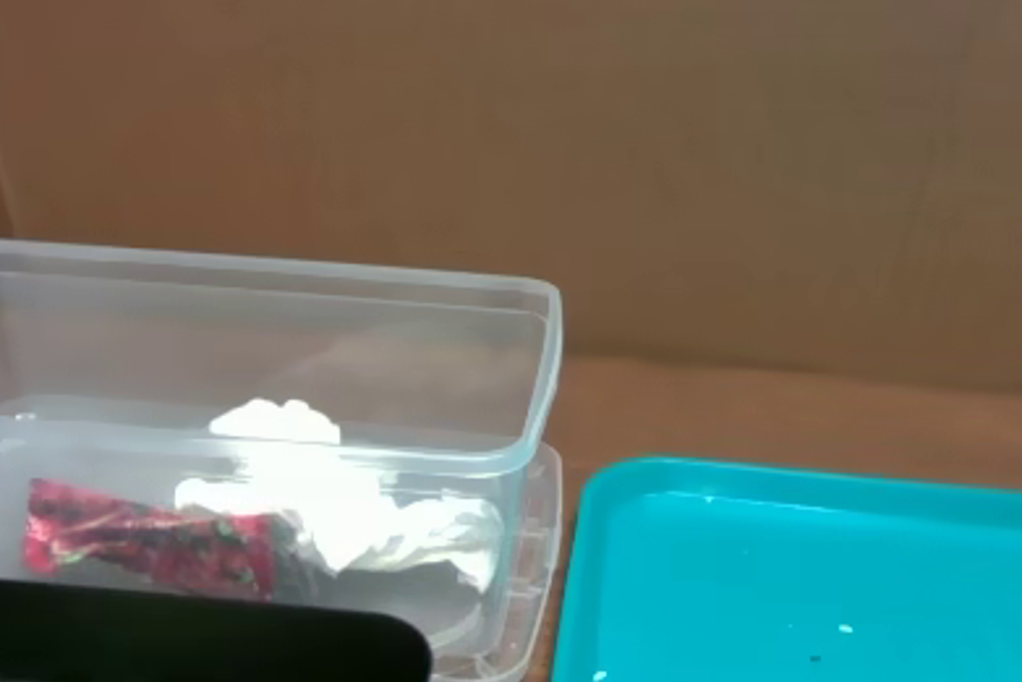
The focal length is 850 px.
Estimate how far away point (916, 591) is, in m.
0.39
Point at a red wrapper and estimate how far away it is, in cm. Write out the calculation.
Pixel: (197, 555)
Endpoints: (28, 524), (272, 555)
Size in pixels = sqrt((272 - 28)**2 + (555 - 524)**2) = 246 px
Real size ~ 9.4 cm
Distance = focal length * real size / size in pixels = 850 * 9.4 / 246 = 32.5 cm
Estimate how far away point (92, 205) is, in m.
0.64
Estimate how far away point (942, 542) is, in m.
0.43
